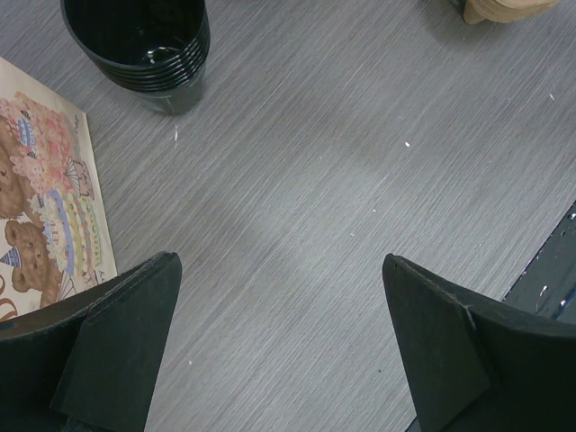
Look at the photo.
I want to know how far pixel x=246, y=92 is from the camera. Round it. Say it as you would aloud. thirty-six centimetres
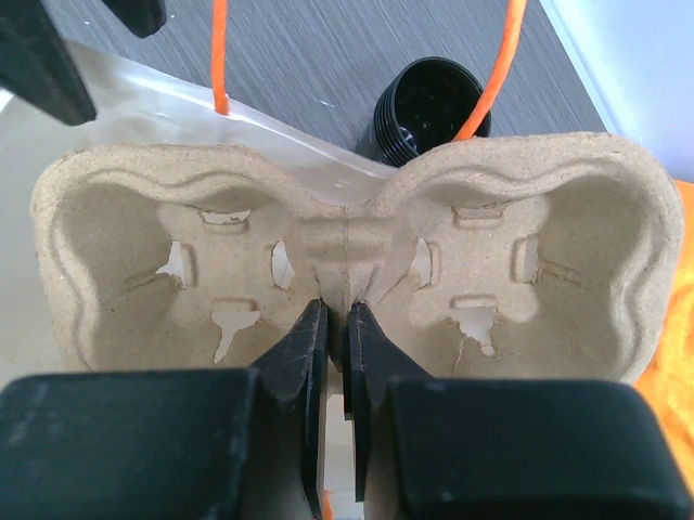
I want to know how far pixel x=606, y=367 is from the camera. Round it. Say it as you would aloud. fifteen centimetres
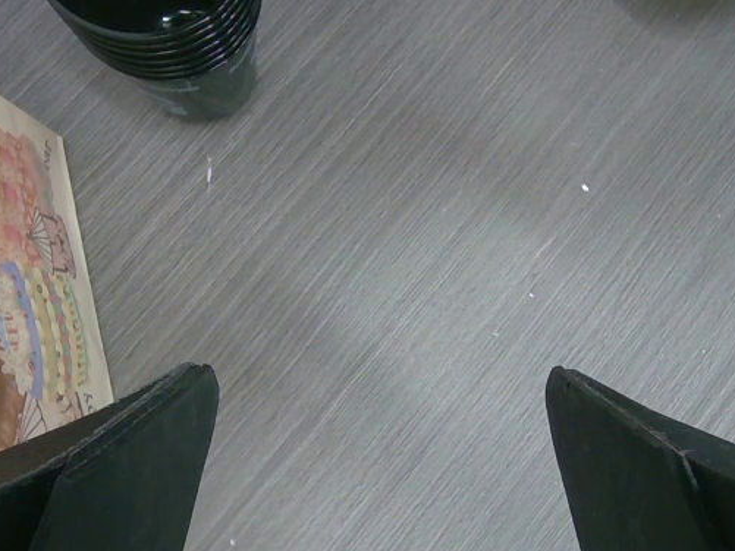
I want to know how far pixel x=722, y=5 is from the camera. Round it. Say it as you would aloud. forty centimetres
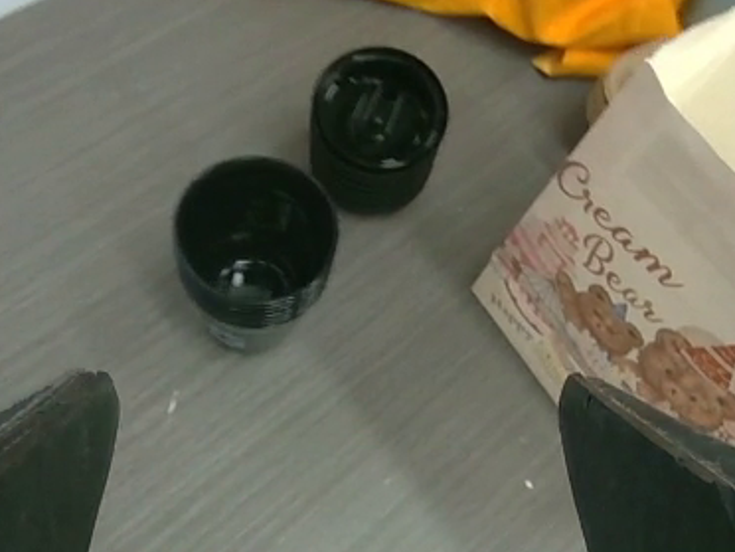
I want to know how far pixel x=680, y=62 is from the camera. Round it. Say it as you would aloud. thirty-five centimetres
